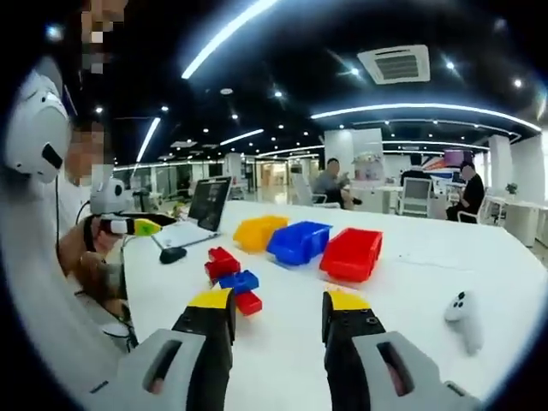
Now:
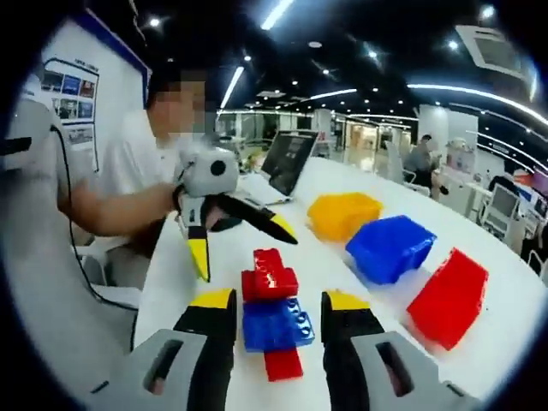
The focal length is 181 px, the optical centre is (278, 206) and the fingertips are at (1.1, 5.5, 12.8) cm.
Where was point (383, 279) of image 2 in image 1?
[298, 261]
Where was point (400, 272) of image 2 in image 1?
[309, 253]
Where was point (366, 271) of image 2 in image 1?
[285, 260]
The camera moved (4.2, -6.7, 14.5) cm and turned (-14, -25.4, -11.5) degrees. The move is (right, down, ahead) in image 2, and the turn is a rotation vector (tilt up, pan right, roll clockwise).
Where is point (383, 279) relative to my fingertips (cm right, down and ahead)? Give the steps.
Same point in image 1: (298, 261)
Lens distortion: too large to triangulate
Depth by eye ≈ 24.8 cm
Right of the camera ≈ 17.6 cm
Down from the camera ≈ 12.2 cm
From the fingertips = (right, down, depth) - fingertips = (17.6, 12.2, 24.8) - (1.1, 5.5, 12.8) = (16.5, 6.7, 12.0) cm
Between the fingers? no
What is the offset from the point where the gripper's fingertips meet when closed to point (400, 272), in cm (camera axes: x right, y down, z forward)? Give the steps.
Same point in image 1: (309, 253)
Lens distortion: too large to triangulate
Depth by eye ≈ 24.9 cm
Right of the camera ≈ 21.4 cm
Down from the camera ≈ 11.6 cm
From the fingertips = (right, down, depth) - fingertips = (21.4, 11.6, 24.9) - (1.1, 5.5, 12.8) = (20.3, 6.1, 12.1) cm
Between the fingers? no
